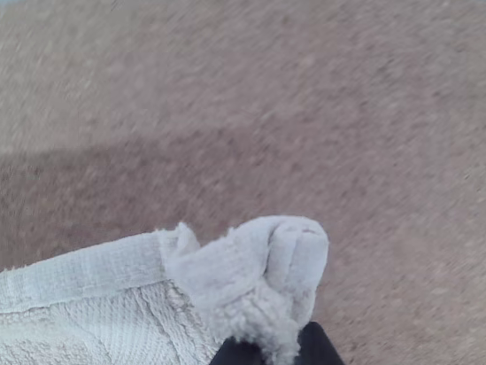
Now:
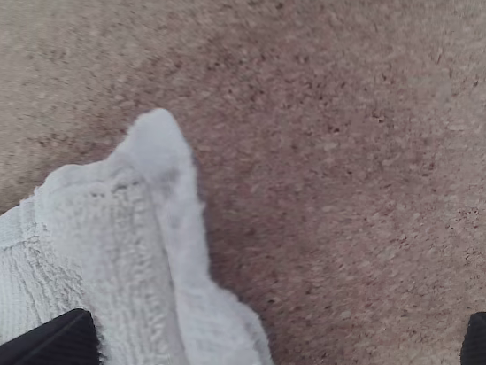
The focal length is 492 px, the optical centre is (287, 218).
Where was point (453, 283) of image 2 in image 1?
out of view
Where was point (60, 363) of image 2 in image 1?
on the gripper
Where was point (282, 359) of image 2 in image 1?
out of view
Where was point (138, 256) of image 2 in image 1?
out of view
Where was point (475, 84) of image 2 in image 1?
out of view
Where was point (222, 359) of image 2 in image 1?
out of view
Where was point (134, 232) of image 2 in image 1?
out of view
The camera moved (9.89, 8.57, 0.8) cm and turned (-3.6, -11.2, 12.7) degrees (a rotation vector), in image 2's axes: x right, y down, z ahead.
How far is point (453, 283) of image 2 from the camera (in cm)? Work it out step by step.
In image 1: out of view, so can't triangulate
Estimated depth: about 10.8 cm
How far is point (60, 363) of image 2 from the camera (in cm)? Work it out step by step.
In image 1: it moves with the camera, so can't triangulate
Estimated depth: about 7.9 cm
